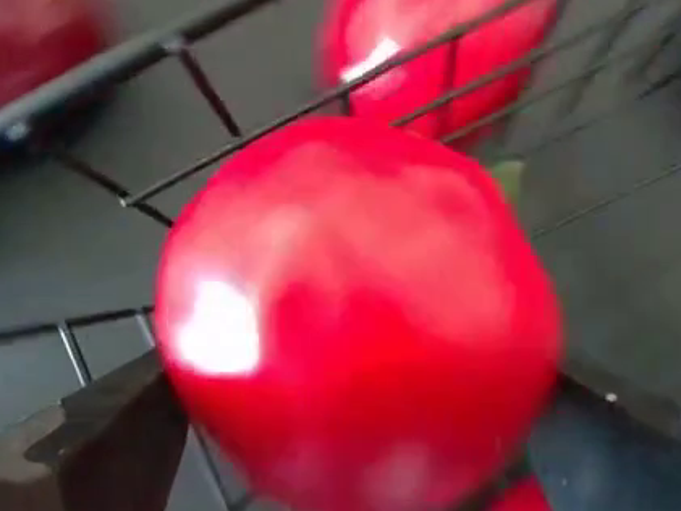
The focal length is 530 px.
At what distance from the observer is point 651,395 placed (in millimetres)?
81

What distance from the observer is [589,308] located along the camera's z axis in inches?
8.14

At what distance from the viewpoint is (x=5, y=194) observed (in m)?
0.195

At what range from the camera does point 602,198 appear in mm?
213

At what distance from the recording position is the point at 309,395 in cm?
7.2

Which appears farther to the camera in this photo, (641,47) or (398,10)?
(641,47)

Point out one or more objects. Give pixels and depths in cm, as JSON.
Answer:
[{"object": "tomato", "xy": [356, 309], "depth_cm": 7.0}]

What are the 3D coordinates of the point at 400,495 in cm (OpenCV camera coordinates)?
(0.9, 3.7, 8.0)

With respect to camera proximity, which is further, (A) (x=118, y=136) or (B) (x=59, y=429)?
(A) (x=118, y=136)

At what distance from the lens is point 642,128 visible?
0.717 ft

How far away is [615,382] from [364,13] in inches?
4.59

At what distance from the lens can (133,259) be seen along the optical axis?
195 mm

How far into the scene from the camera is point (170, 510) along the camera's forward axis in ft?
0.602

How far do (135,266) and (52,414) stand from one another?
0.443ft

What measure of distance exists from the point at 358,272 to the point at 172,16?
7.27 inches

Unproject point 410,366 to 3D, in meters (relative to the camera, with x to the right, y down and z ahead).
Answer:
(0.009, 0.015, 0.072)

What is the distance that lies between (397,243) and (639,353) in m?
0.175

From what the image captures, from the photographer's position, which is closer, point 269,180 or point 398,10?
point 269,180
